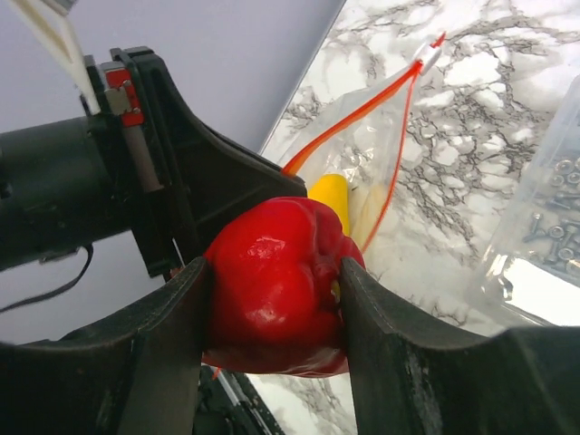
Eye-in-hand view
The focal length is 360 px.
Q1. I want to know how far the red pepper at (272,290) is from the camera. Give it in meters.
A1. 0.117 m.

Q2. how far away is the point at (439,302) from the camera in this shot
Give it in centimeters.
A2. 33.3 cm.

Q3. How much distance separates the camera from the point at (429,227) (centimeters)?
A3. 36.1 cm.

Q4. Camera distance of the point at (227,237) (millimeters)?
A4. 137 mm.

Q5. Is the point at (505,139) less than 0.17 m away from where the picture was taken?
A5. No.

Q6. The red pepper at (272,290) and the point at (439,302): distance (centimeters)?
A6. 26.6 cm.

